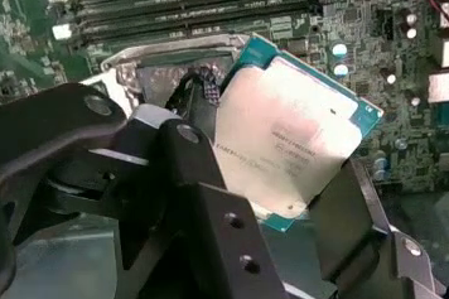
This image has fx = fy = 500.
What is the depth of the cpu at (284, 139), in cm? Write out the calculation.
Real size ≈ 4.1 cm
Opposite edges: (220, 99), (337, 172)
Size in pixels = √((337 − 220)² + (172 − 99)²) = 138 px
Distance from the camera = focal length × real size / size in pixels = 500 × 4.1 / 138 = 14.9 cm
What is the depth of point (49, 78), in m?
0.312
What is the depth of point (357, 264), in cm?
13.1
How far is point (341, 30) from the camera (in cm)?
28.9
